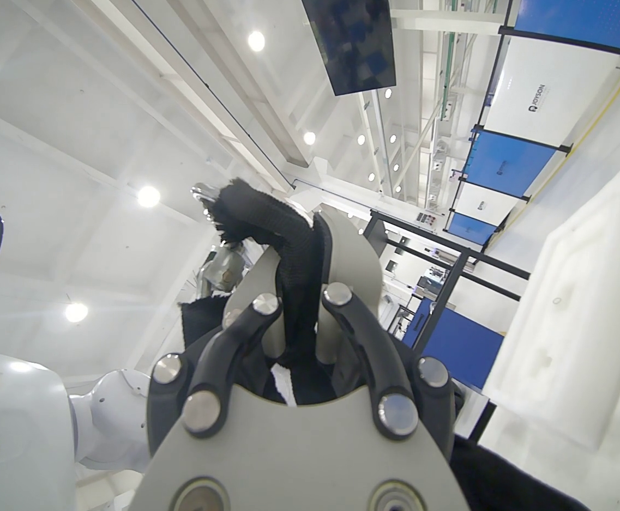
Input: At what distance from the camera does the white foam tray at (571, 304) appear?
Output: 29.3 cm
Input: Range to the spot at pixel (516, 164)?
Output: 345.3 cm
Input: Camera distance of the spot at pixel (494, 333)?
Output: 184.3 cm
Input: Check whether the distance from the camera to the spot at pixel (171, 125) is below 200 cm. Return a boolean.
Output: false
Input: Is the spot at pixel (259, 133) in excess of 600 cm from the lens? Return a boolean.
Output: false
